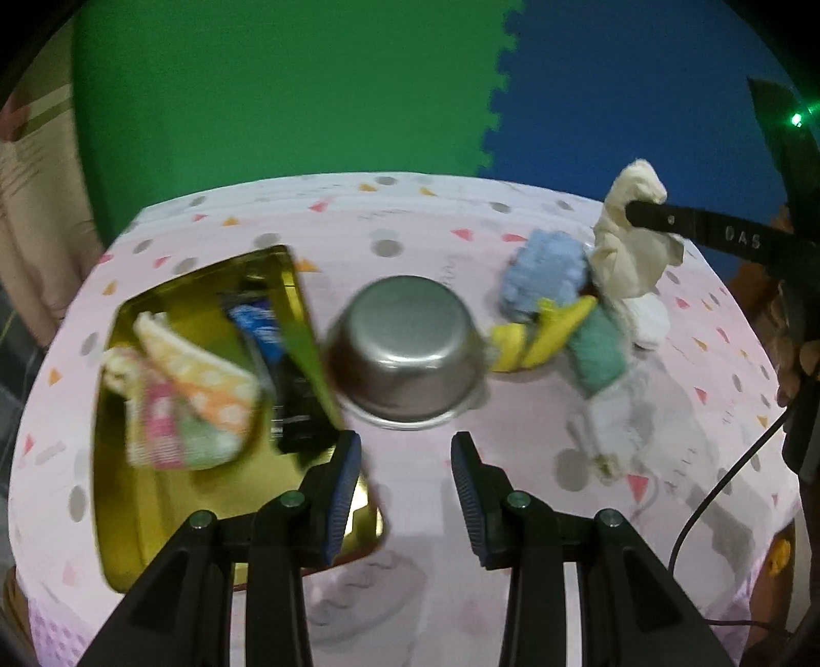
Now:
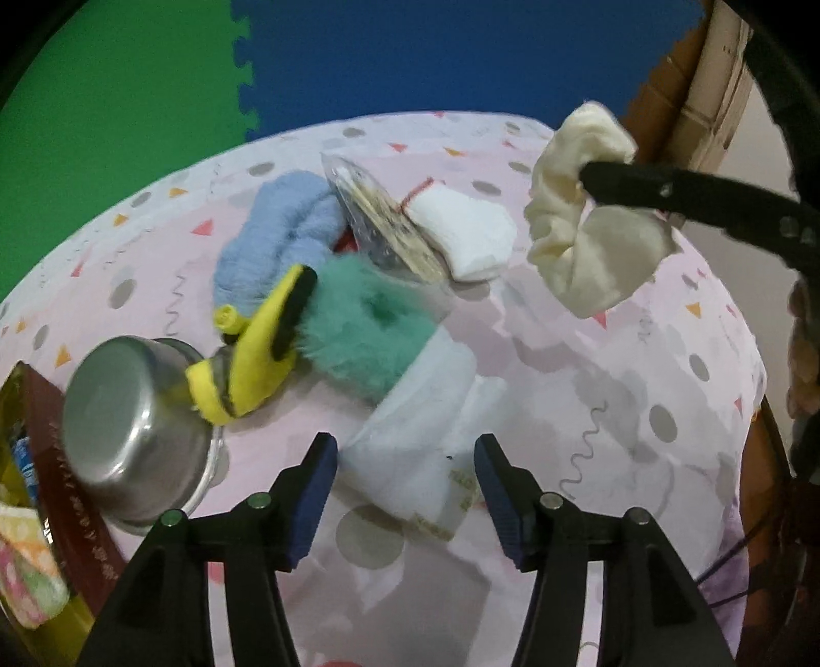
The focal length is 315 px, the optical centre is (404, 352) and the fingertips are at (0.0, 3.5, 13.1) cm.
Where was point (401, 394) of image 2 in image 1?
[605, 393]
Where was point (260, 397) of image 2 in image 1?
[539, 361]
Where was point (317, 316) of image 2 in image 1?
[587, 328]
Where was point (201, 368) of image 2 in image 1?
[516, 328]
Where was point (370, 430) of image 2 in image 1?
[588, 405]
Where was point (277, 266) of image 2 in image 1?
[556, 290]
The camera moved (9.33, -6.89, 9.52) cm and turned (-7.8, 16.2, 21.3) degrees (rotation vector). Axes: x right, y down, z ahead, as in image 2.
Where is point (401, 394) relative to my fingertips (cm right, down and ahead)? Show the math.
Match in image 1: (605, 393)
Lens distortion: too large to triangulate
Estimated depth ~ 12.9 cm
Right of the camera = (x - centre x) * depth / focal length = (401 - 404) * 12.9 / 315 = -0.1 cm
Down from the camera = (y - centre y) * depth / focal length = (394 - 352) * 12.9 / 315 = 1.7 cm
Offset = (right, down, depth) - fingertips = (-0.1, 1.7, 12.9) - (0.0, 3.5, 13.1) = (-0.1, -1.8, -0.2) cm
Between the fingers? maybe
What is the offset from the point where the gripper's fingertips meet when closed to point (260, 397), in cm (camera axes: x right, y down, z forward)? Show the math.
Match in image 1: (539, 361)
Lens distortion: too large to triangulate
Estimated depth ~ 13.3 cm
Right of the camera ~ -6.6 cm
Down from the camera ~ 2.0 cm
Offset = (right, down, depth) - fingertips = (-6.6, 2.0, 13.3) - (0.0, 3.5, 13.1) = (-6.6, -1.5, 0.2) cm
Between the fingers? no
